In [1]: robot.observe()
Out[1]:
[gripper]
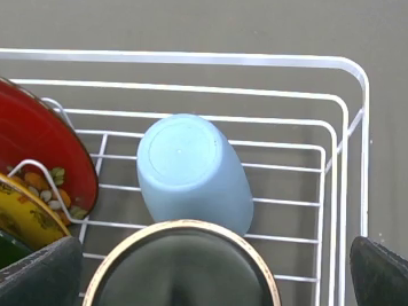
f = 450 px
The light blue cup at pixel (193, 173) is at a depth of 249 millimetres.
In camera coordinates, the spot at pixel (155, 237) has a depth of 228 millimetres.
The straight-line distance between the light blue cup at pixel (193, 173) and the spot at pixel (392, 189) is 191 millimetres.
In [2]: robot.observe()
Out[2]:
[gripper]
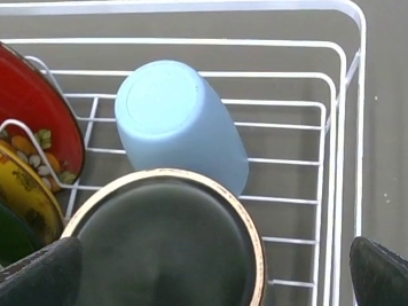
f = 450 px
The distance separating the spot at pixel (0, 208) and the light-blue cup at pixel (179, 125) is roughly 108 millimetres.
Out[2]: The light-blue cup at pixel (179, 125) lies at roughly 235 millimetres from the camera.
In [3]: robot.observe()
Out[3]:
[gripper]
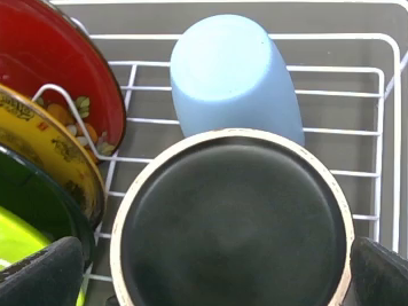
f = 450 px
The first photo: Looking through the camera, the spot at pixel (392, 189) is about 354 millimetres away.
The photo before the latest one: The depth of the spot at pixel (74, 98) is 405 millimetres.
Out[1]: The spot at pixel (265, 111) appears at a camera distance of 404 millimetres.
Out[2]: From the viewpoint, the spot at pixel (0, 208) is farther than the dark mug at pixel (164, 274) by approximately 53 millimetres.
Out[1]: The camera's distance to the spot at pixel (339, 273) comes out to 324 millimetres.
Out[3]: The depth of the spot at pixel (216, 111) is 223 millimetres.
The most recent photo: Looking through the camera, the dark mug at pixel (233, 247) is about 183 millimetres away.
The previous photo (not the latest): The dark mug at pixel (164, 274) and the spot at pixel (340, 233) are 164 millimetres apart.
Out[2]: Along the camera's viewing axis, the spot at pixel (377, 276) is 119 millimetres out.
